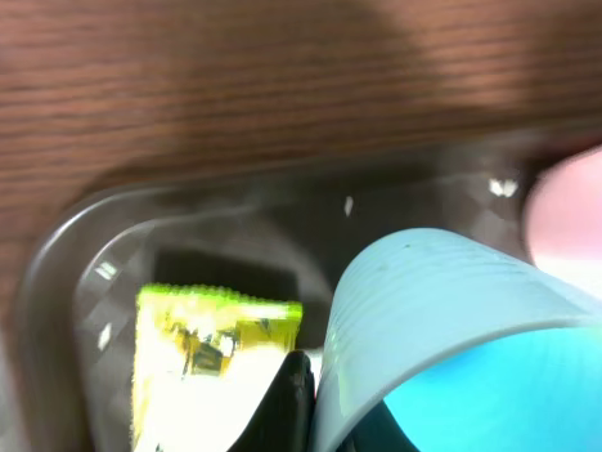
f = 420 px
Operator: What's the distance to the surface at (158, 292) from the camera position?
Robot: roughly 14.2 cm
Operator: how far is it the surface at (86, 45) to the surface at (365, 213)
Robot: roughly 12.0 cm
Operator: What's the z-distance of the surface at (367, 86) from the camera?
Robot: roughly 16.2 cm
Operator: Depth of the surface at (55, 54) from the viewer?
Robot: roughly 15.4 cm
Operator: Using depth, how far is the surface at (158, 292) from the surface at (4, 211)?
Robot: roughly 6.6 cm
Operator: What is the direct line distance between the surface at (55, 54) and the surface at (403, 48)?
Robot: roughly 13.0 cm
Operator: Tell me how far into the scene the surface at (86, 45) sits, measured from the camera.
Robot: roughly 15.5 cm
